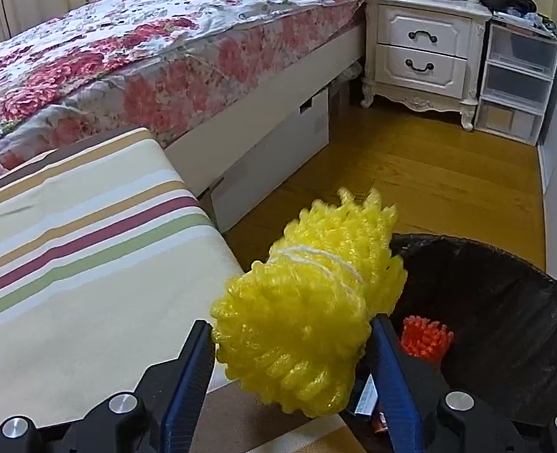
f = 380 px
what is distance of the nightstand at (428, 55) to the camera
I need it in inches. 55.7 in
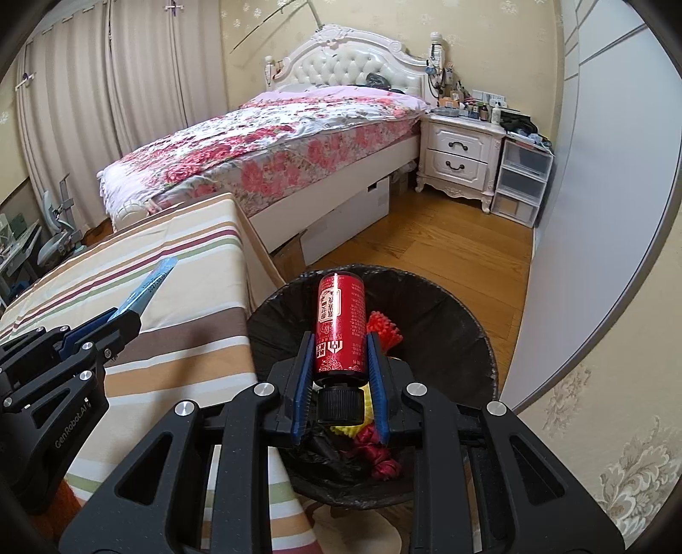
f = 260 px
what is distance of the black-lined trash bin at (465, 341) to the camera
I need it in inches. 10.2 in
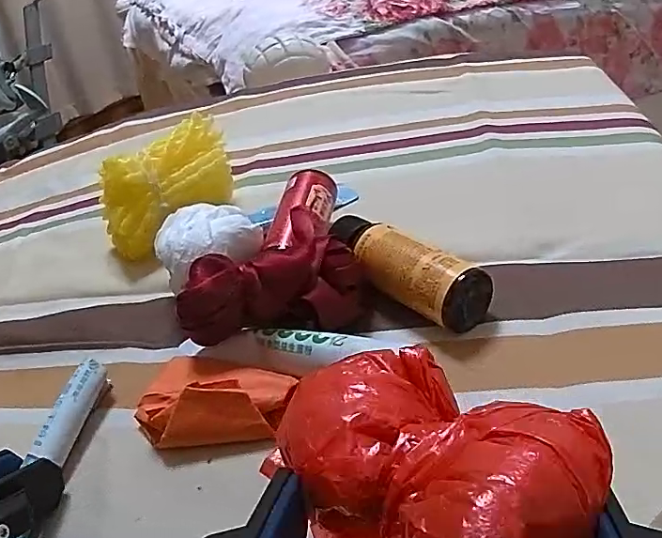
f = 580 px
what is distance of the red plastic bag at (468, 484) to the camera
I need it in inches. 3.4 in
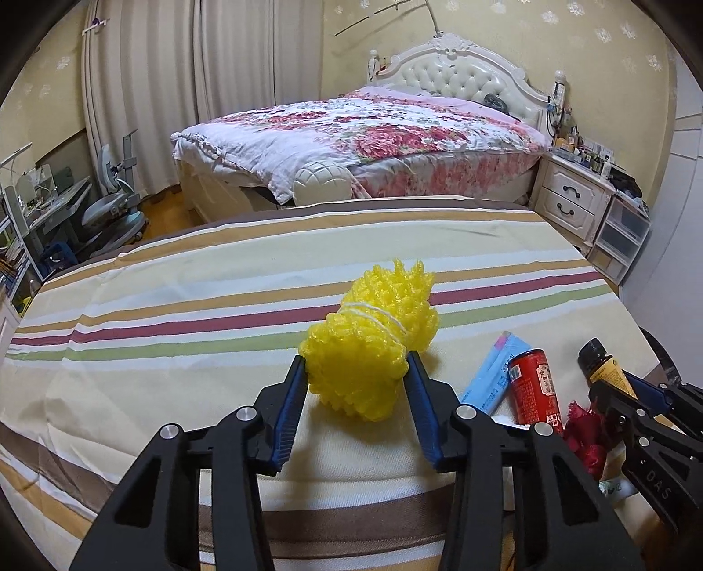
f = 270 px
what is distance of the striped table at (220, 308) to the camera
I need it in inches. 6.9 in
